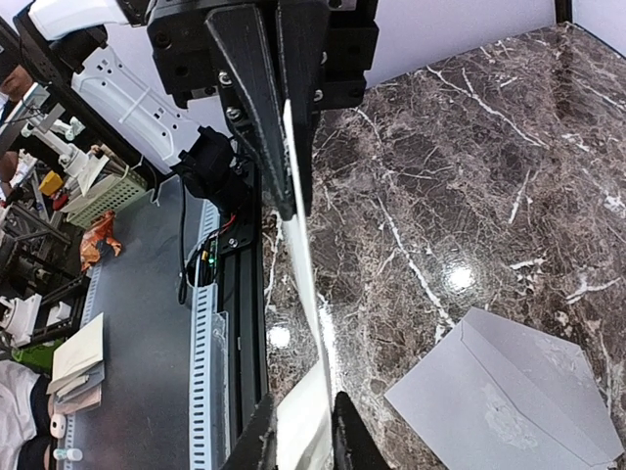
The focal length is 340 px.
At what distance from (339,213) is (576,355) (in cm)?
33.6

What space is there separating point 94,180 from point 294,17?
0.767 metres

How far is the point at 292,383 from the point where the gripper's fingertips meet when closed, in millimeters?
288

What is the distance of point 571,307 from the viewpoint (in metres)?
0.254

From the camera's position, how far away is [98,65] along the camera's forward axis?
0.336 meters

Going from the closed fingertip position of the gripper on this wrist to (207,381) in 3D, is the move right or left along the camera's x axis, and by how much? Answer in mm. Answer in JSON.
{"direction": "left", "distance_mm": 127}

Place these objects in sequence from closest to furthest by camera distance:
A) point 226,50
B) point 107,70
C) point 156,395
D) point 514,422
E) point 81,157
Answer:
point 226,50
point 514,422
point 107,70
point 156,395
point 81,157

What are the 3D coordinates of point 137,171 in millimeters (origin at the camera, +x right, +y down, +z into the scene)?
(-392, -151, 716)

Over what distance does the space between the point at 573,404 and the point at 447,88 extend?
484 millimetres

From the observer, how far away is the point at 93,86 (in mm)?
340

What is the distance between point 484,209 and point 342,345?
22.8cm

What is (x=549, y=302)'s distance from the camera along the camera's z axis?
0.269 m

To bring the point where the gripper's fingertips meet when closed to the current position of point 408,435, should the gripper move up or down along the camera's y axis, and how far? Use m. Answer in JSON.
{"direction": "down", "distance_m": 0.138}

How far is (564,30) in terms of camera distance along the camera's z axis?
1.395ft

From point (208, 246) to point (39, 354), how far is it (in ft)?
2.380

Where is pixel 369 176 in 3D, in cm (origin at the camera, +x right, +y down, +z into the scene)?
(9.3, -8.4, 46.5)

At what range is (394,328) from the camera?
13.26 inches

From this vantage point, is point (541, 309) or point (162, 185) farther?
point (162, 185)

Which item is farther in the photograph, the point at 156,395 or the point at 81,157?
the point at 81,157

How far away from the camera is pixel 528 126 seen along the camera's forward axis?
1.237 ft

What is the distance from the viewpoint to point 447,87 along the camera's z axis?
0.486 meters

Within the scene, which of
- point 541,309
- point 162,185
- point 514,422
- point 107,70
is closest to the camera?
point 514,422

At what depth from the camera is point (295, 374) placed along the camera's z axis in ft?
1.183

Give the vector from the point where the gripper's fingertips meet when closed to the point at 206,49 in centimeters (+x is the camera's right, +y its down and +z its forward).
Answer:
(-4.1, -13.0, 2.8)

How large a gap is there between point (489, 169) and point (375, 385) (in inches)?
11.56

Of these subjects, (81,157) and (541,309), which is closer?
(541,309)

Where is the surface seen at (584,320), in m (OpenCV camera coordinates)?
(0.274, 0.082, 0.240)
